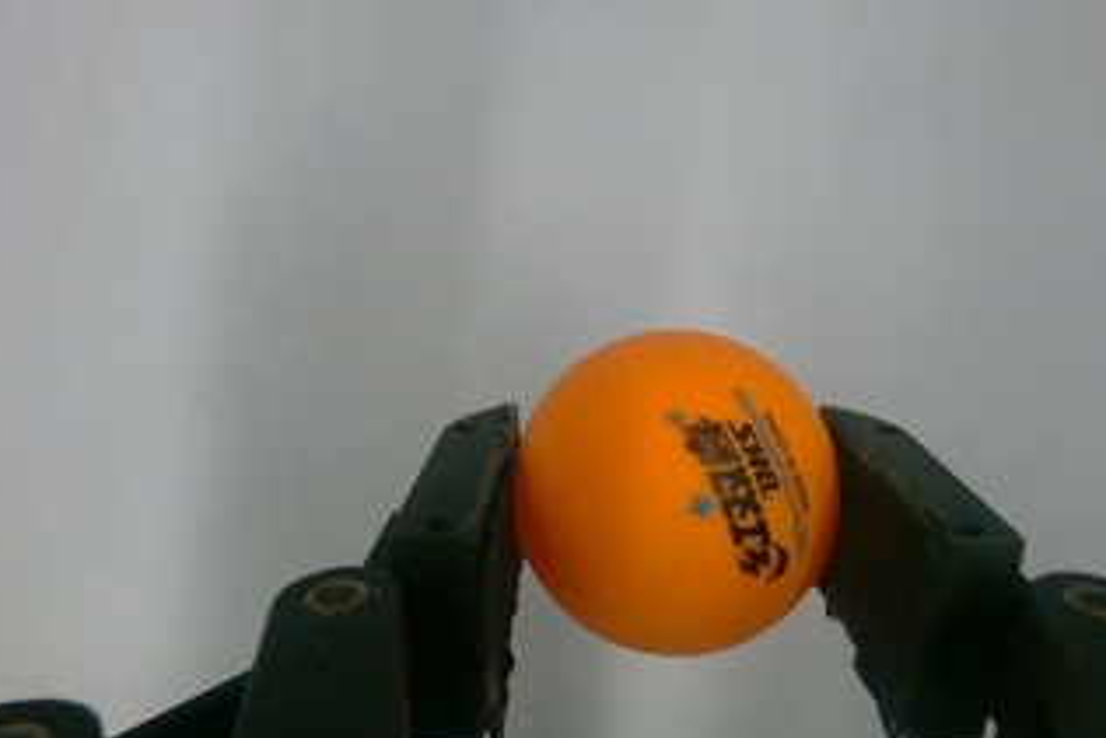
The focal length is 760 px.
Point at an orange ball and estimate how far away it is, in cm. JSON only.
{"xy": [677, 491], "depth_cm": 7.0}
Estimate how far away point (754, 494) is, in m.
0.07
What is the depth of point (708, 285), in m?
0.20
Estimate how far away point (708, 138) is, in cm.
19.8
